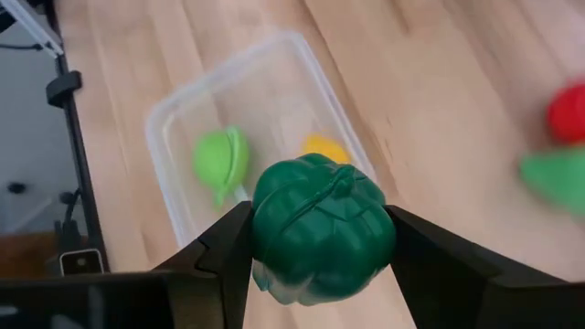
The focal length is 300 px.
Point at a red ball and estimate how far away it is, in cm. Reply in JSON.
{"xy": [568, 106], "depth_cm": 21.7}
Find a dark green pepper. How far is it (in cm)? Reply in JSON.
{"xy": [324, 234], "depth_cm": 8.0}
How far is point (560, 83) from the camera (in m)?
0.25
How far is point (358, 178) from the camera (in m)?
0.09
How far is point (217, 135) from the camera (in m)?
0.29
